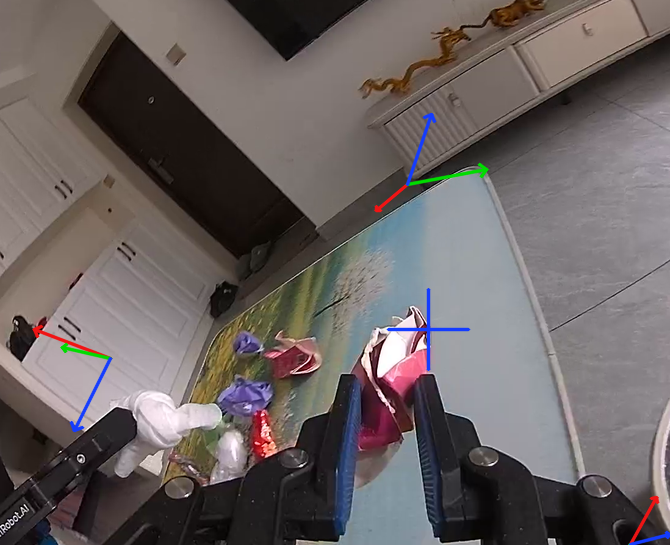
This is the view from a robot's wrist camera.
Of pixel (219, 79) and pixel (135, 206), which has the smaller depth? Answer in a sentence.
Depth-wise, of pixel (219, 79) and pixel (135, 206), the nearer is pixel (219, 79).
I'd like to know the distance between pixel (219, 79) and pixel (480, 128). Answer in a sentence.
The distance of pixel (219, 79) from pixel (480, 128) is about 118 cm.
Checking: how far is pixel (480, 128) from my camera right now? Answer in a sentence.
Pixel (480, 128) lies at roughly 128 cm from the camera.
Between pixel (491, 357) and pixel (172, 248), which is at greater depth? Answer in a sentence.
From the camera's viewpoint, the farther of pixel (491, 357) and pixel (172, 248) is pixel (172, 248).
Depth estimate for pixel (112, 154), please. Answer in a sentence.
In camera coordinates, pixel (112, 154) has a depth of 233 cm.
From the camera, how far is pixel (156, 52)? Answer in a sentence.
Pixel (156, 52) sits 147 cm from the camera.
